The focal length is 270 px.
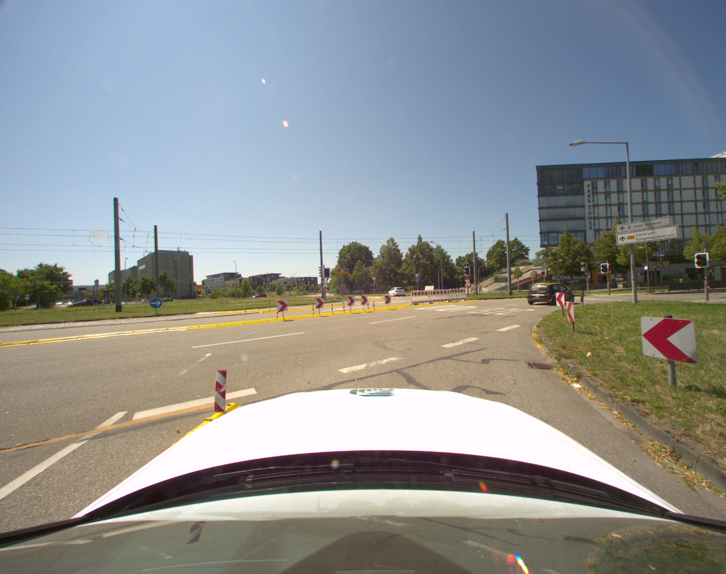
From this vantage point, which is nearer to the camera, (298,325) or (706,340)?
(706,340)

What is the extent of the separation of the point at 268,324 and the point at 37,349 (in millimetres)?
6083

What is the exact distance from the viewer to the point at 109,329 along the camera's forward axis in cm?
1111

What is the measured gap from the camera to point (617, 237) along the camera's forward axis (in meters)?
16.2

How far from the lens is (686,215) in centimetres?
6340

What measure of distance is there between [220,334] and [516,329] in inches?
378

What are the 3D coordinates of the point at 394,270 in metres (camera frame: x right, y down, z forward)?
(5.90, -3.35, 60.63)

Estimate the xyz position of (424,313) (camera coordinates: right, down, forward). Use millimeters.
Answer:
(2894, 1435, 13939)

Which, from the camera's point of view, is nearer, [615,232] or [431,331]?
[431,331]

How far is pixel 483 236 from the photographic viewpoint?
103 feet

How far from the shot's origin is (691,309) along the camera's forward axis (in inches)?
491

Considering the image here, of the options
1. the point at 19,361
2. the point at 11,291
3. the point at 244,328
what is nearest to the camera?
the point at 19,361

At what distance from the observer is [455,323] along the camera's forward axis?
33.9ft

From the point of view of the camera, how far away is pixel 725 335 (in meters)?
6.38

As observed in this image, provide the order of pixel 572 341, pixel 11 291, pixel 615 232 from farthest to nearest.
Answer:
pixel 11 291 → pixel 615 232 → pixel 572 341

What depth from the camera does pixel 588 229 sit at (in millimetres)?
63736

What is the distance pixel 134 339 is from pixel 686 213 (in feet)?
328

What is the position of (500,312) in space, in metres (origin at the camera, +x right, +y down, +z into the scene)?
(6.71, 1.36, 13.77)

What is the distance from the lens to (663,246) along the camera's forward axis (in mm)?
46242

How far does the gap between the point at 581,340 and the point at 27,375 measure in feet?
34.4

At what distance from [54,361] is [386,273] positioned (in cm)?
5565

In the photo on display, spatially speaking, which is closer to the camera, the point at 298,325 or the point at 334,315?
the point at 298,325

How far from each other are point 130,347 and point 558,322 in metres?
12.5
